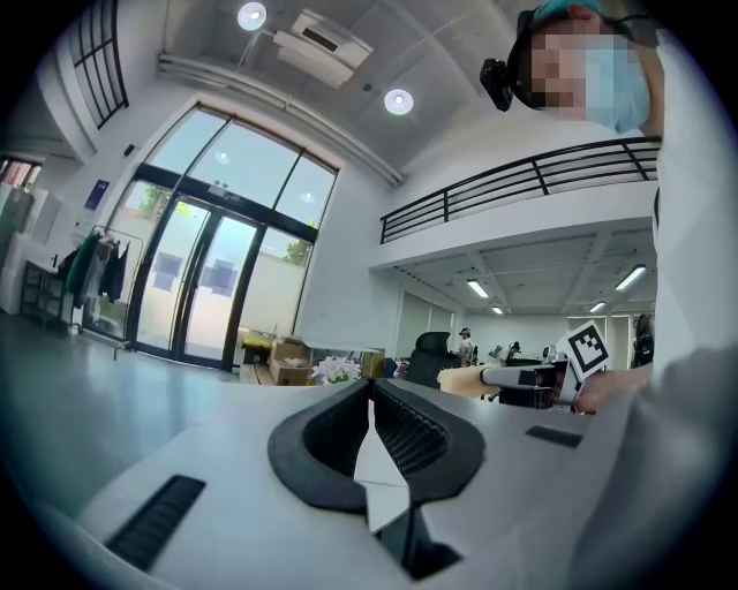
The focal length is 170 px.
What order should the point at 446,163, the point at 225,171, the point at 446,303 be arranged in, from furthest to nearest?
1. the point at 446,303
2. the point at 446,163
3. the point at 225,171

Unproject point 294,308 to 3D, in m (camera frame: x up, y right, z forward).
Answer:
(-0.247, -1.297, 2.879)

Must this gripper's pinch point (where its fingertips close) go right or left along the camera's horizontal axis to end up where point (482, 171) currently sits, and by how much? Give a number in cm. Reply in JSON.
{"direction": "right", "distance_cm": 191.9}

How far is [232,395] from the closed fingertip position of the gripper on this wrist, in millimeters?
701

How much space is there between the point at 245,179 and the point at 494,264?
15.555 ft

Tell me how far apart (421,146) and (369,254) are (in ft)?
9.35

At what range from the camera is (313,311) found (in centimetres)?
280.3

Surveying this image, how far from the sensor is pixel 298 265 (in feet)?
9.74

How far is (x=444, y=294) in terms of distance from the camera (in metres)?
5.40

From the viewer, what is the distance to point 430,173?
3221mm

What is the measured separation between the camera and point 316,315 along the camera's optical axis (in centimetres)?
283.6

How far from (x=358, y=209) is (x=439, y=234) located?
192.1 cm

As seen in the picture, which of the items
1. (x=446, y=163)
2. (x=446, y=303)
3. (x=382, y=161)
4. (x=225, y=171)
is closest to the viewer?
(x=225, y=171)

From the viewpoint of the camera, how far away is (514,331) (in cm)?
465.7

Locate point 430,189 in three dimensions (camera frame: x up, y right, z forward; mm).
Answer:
(2111, 1233, 3092)

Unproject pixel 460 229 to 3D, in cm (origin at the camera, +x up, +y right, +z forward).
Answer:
(91.2, 129.2, 222.0)

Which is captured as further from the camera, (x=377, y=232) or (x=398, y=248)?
(x=377, y=232)

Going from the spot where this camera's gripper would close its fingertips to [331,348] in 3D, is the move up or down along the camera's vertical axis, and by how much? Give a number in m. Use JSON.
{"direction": "down", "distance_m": 0.719}

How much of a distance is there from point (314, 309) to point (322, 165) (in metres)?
3.17

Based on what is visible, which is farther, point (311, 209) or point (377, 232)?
point (377, 232)

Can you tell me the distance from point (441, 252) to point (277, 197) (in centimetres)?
298.1

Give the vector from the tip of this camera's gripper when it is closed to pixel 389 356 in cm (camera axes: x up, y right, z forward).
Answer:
(-138.9, 44.6, 374.5)

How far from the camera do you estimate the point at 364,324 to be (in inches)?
135.81

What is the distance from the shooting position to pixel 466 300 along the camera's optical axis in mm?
5420

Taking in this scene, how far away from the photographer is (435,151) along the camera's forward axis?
3.18m

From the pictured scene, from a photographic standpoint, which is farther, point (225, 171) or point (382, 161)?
point (382, 161)

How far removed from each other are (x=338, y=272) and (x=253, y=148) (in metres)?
2.99
